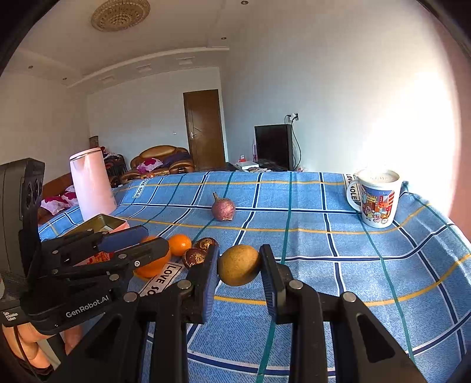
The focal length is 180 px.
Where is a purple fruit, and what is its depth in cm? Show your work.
Position in the image: (223, 208)
Edges: (211, 206), (235, 208)
Size in the image = √((235 − 211)² + (208 − 206)²) = 24 px
Actual size ≈ 4.9 cm
Distance from the camera = focal length × actual size ÷ size in the image = 180 × 4.9 ÷ 24 = 36.8 cm
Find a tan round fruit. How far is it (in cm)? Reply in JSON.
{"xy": [238, 264], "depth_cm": 10.2}
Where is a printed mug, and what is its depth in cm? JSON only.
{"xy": [377, 201], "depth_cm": 25.1}
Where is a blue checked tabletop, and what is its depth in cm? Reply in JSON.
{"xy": [338, 244], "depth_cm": 25.1}
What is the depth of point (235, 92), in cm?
304.3
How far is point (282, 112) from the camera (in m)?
1.773
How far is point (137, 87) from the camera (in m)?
3.261
